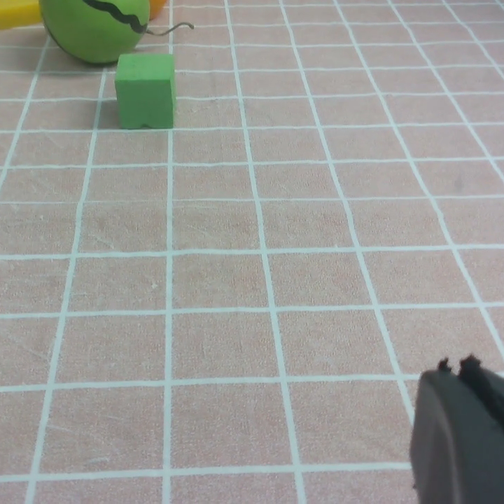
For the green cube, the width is 3.6 cm.
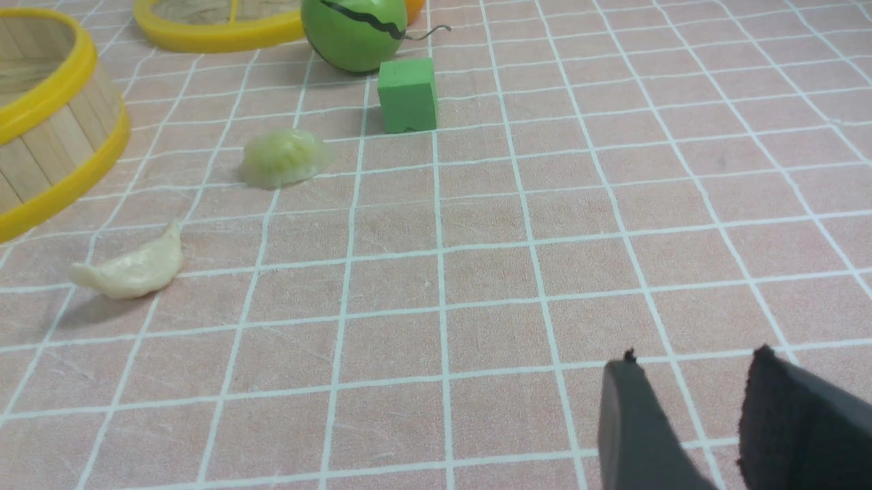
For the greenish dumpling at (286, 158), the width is 3.3 cm.
